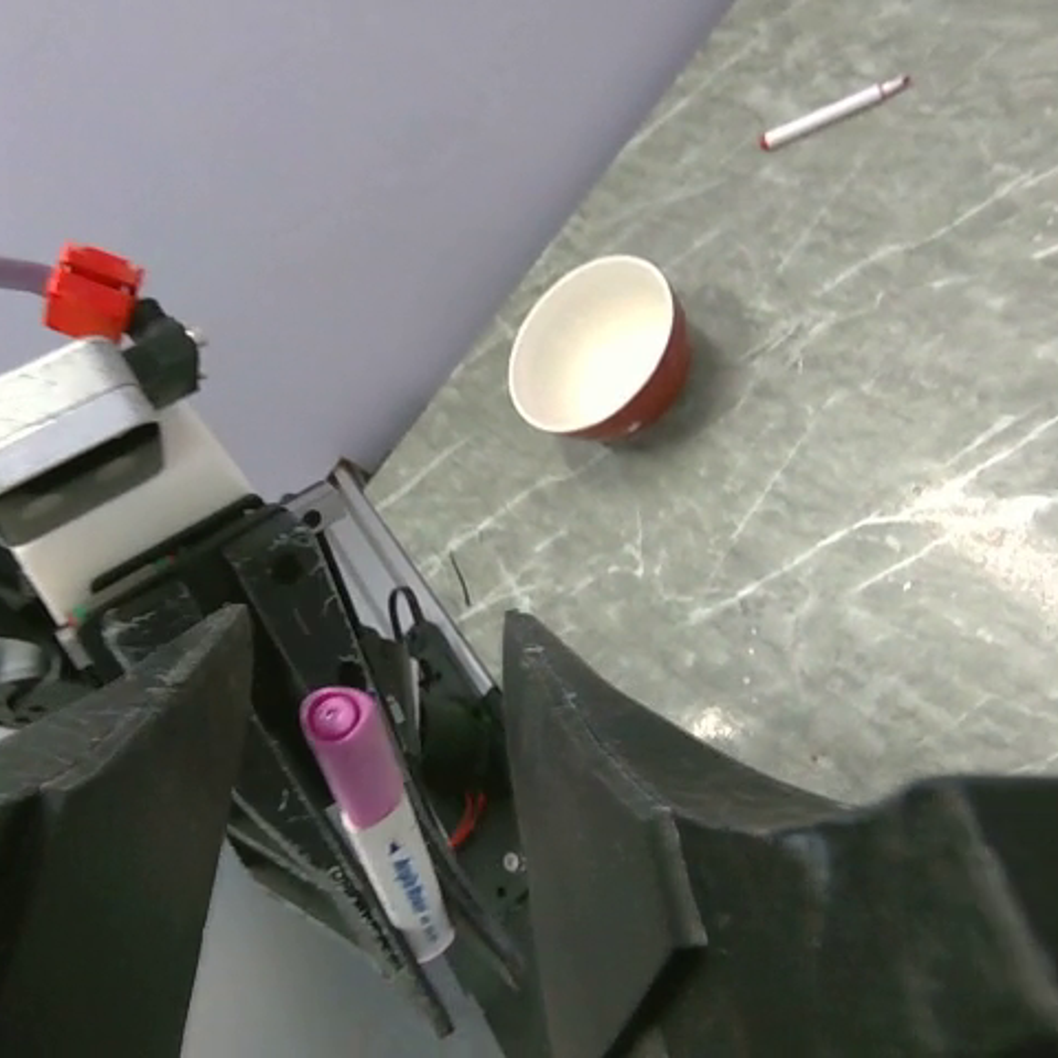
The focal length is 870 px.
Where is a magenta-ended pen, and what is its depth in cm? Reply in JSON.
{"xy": [344, 726], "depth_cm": 14.1}
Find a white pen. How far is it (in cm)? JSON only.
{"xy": [878, 93], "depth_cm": 50.6}
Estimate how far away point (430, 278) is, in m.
0.69
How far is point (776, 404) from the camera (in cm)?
49.0
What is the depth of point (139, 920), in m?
0.09
